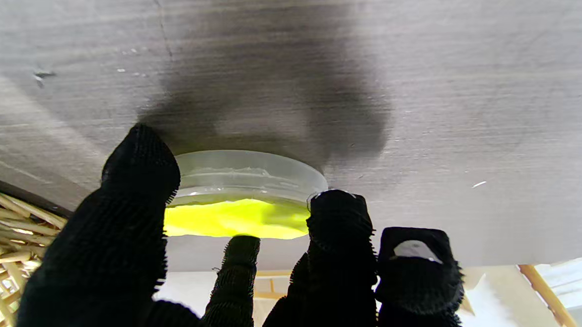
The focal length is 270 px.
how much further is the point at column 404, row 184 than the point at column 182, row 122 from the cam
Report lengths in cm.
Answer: about 5.4 centimeters
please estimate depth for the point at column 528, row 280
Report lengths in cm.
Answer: about 57.1 centimeters
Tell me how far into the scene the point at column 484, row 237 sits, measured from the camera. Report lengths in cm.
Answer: about 27.2 centimeters
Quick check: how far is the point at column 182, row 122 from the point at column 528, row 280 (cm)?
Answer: about 76.8 centimeters
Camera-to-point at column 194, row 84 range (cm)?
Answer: about 7.5 centimeters
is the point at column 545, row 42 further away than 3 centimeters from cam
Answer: yes
